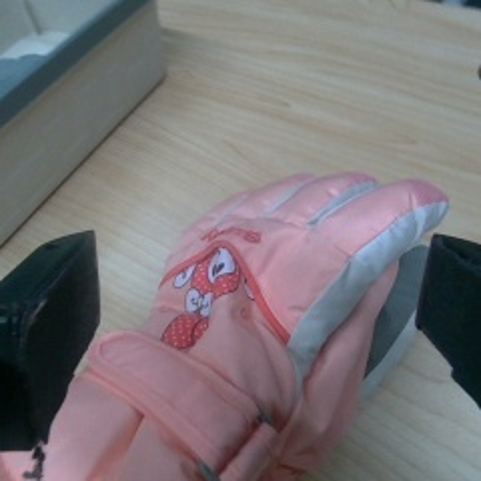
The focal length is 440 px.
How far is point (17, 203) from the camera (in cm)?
28.4
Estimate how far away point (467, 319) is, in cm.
8.2
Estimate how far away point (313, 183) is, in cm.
18.8
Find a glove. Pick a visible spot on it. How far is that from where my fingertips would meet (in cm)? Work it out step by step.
Where the fingertips would meet: at (250, 265), depth ≈ 11.2 cm
Glove: at (263, 331), depth ≈ 15.0 cm
Ahead = object depth - fingertip depth = 15.0 - 11.2 = 3.8 cm
Right of the fingertips ≈ 0.8 cm
Down from the fingertips ≈ 2.5 cm
Straight-line distance = sqrt(ahead^2 + right^2 + down^2) = sqrt(3.8^2 + 0.8^2 + 2.5^2) = 4.6 cm
